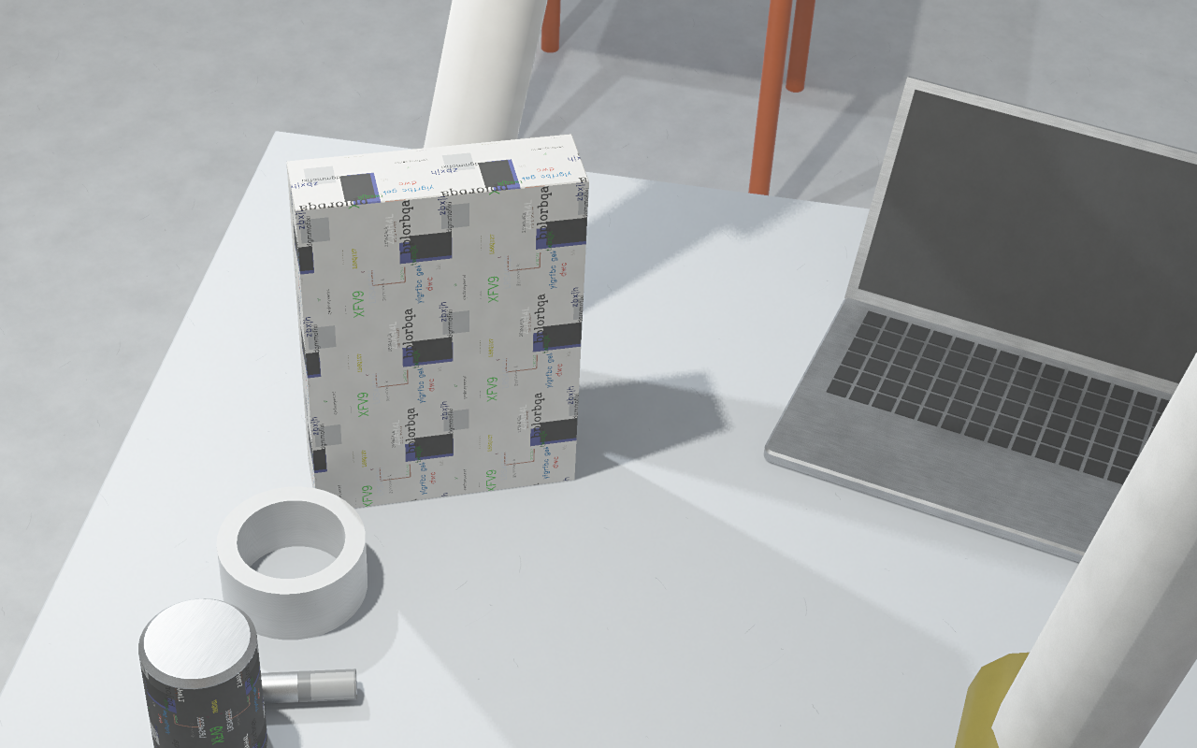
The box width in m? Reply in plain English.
The span of the box from edge to edge is 0.20 m.
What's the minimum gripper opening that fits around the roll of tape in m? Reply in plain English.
From the image, the width of the roll of tape is estimated at 0.10 m.
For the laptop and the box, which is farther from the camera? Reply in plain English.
Of the pair the laptop and the box, the one farther out is the laptop.
